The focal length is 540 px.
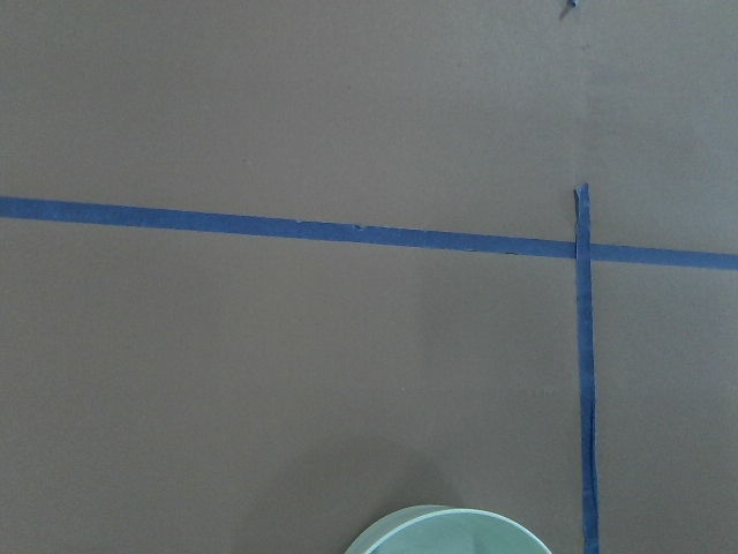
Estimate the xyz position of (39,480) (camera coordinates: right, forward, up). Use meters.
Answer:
(-0.146, 0.237, -0.089)

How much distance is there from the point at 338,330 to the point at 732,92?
1.018 feet

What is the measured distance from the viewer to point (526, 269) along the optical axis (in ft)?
1.003

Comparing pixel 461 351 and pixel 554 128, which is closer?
pixel 461 351

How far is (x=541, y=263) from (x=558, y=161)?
64mm

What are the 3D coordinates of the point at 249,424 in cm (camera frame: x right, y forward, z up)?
(-5.8, 26.1, -7.0)

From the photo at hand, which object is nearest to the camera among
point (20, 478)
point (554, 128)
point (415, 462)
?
point (20, 478)

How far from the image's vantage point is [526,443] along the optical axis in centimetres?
29.4

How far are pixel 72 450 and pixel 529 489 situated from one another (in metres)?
0.230

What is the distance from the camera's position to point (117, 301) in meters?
0.253

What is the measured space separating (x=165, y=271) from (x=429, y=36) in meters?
0.196

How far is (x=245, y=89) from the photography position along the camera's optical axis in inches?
10.98

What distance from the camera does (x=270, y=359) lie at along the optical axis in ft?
0.875

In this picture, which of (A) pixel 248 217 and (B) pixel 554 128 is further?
(B) pixel 554 128

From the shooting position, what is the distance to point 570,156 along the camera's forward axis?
32.1 cm

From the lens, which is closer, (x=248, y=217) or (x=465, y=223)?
(x=248, y=217)

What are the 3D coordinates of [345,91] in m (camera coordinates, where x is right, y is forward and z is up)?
(-0.013, 0.292, 0.102)

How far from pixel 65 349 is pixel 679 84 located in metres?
0.389

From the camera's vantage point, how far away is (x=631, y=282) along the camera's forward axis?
0.321 metres

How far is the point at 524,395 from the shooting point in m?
0.297

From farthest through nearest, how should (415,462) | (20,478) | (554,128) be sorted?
(554,128) → (415,462) → (20,478)

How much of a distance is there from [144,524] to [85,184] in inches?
6.34

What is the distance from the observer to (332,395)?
0.272 metres
